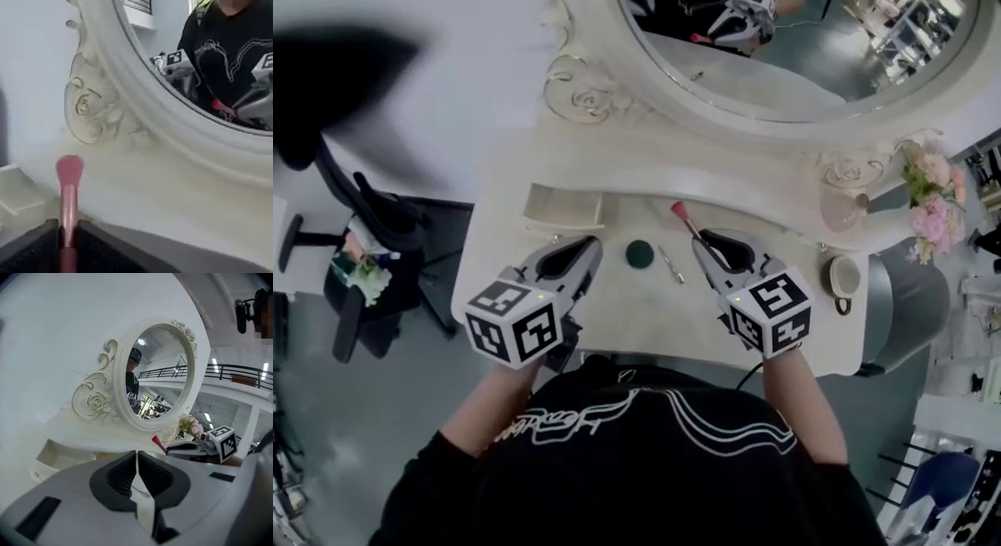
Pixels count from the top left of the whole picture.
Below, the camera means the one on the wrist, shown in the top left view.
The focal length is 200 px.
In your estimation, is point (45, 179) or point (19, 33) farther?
point (19, 33)

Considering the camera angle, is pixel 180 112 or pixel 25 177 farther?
pixel 25 177

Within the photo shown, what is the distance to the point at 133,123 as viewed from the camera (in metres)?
0.32

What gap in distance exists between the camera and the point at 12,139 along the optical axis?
29.27 inches

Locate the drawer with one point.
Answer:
(3, 188)

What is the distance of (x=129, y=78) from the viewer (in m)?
0.29

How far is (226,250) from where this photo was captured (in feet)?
0.68

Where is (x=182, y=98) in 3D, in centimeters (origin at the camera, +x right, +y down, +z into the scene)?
(6.7, -5.2, 28.8)

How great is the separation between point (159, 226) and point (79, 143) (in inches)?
9.91

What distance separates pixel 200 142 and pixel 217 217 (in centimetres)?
10.0

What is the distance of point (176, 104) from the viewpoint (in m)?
0.27

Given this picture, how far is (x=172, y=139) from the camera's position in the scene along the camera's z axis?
0.905ft

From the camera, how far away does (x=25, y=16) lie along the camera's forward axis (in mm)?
501

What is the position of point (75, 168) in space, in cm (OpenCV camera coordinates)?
(-4.0, 2.2, 12.9)

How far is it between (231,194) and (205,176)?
4.0cm

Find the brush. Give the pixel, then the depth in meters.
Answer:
[66,246], 0.102 meters

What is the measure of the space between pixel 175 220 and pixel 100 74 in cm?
25.5

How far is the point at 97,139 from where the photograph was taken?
1.217 ft

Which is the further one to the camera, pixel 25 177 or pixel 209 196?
pixel 25 177
